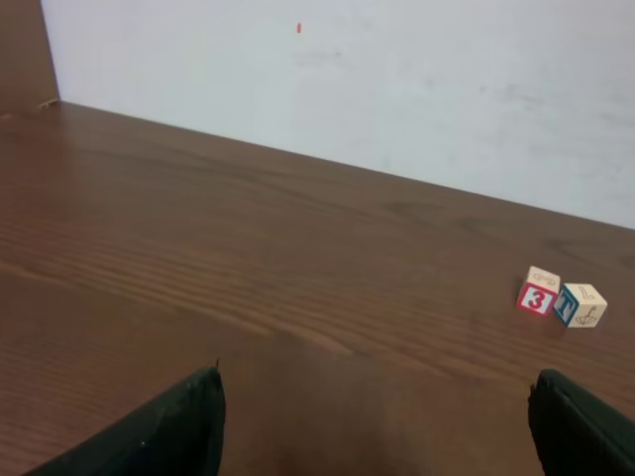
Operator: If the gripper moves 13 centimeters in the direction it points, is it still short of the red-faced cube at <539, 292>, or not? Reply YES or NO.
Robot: YES
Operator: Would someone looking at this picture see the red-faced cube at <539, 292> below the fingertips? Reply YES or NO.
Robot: NO.
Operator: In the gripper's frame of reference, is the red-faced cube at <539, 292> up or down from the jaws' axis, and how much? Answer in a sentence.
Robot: Shift 14.5 centimeters down.
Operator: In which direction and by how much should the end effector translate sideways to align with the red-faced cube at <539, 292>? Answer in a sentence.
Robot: That's 14.6 centimeters right.
